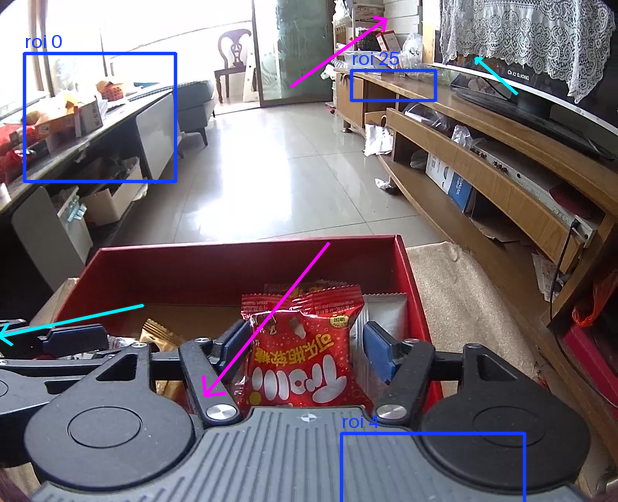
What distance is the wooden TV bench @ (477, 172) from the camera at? roughly 0.451 meters
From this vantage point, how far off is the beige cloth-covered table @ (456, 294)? roughly 0.250 meters
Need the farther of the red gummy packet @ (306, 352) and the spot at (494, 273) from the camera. the spot at (494, 273)
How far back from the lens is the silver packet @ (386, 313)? roughly 0.170 meters
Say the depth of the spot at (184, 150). roughly 1.480 meters
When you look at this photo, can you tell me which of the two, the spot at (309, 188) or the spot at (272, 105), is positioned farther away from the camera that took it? the spot at (272, 105)
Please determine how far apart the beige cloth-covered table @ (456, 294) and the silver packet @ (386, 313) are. roughly 0.124 meters
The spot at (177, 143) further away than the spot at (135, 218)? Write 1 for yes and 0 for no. 1
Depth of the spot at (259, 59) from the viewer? roughly 2.025 meters
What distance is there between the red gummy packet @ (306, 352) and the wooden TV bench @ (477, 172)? roughly 0.486 meters
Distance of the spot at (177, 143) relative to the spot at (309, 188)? roughly 0.760 meters
